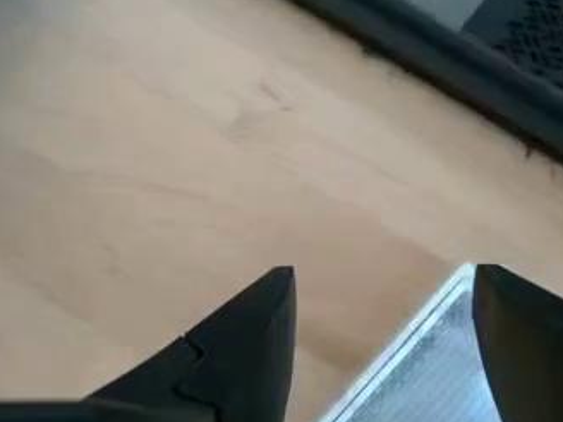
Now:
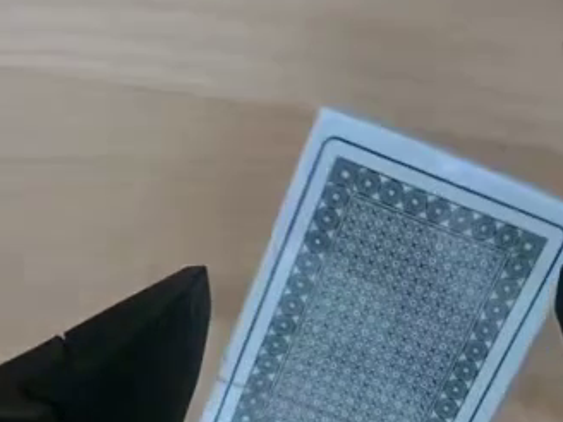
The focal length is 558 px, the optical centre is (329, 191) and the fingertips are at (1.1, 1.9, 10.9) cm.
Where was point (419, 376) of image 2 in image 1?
out of view
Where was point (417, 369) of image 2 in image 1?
out of view
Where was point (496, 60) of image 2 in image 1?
[550, 272]
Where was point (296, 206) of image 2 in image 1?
[423, 318]
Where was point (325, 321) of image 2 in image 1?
[420, 385]
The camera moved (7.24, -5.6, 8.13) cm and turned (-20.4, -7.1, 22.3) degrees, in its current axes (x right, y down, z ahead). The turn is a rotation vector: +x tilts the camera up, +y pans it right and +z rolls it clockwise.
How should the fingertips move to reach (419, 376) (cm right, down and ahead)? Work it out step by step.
Match in image 1: out of view, so can't triangulate
Depth by eye ≈ 13.7 cm
Right of the camera = (x − centre x) × depth / focal length = (419 − 329) × 13.7 / 558 = 2.2 cm
Down from the camera = (y − centre y) × depth / focal length = (376 − 191) × 13.7 / 558 = 4.5 cm
Offset = (right, down, depth) − fingertips = (2.2, 4.5, 13.7) − (1.1, 1.9, 10.9) = (1.1, 2.6, 2.8) cm
If I closed now, would that point be between the fingertips? no
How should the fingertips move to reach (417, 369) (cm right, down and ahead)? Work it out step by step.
Match in image 1: out of view, so can't triangulate
Depth by eye ≈ 13.7 cm
Right of the camera = (x − centre x) × depth / focal length = (417 − 329) × 13.7 / 558 = 2.2 cm
Down from the camera = (y − centre y) × depth / focal length = (369 − 191) × 13.7 / 558 = 4.4 cm
Offset = (right, down, depth) − fingertips = (2.2, 4.4, 13.7) − (1.1, 1.9, 10.9) = (1.1, 2.5, 2.8) cm
If I closed now, would that point be between the fingertips? no
